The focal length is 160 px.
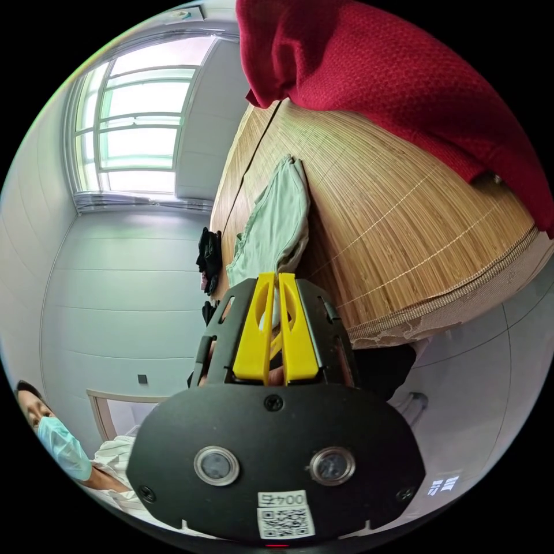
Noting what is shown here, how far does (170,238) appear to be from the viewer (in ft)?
7.950

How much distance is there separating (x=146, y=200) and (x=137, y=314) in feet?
6.965

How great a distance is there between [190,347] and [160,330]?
478 millimetres

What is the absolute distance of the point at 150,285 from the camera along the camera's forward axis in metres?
1.920

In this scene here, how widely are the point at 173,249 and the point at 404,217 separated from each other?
300.3 centimetres

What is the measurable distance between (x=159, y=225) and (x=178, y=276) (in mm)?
1131

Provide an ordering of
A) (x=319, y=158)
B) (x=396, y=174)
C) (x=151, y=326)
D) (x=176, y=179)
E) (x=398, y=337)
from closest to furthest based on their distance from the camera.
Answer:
(x=396, y=174) → (x=398, y=337) → (x=319, y=158) → (x=151, y=326) → (x=176, y=179)

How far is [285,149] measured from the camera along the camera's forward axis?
0.410 metres

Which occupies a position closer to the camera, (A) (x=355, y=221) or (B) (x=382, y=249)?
(B) (x=382, y=249)

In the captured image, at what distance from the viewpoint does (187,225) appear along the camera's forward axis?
2.707m

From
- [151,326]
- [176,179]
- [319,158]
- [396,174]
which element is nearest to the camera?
[396,174]

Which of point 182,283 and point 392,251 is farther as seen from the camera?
point 182,283

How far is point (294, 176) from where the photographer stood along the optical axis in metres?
0.344

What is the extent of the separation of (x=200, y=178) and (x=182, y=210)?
2.604 feet

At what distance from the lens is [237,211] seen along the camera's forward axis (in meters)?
0.860

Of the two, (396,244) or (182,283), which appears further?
(182,283)

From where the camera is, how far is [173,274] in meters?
2.220

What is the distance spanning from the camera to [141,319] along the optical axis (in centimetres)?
165.0

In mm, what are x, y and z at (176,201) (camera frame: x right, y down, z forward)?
(-1987, -1532, 2530)

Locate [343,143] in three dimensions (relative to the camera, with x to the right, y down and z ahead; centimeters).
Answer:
(12.6, -26.6, 23.1)

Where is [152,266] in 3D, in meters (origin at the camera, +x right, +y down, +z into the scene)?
(-1.975, -0.215, 2.045)

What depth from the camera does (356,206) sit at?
9.04 inches

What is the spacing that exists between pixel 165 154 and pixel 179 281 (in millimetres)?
2170
